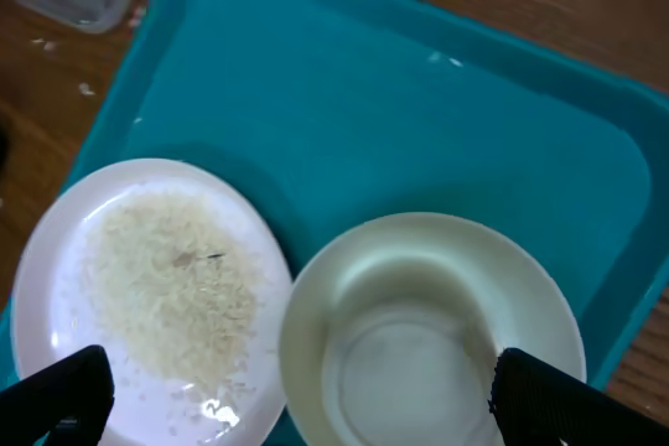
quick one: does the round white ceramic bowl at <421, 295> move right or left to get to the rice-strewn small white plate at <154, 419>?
left
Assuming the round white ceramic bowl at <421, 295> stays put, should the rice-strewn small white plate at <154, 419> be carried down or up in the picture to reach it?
up
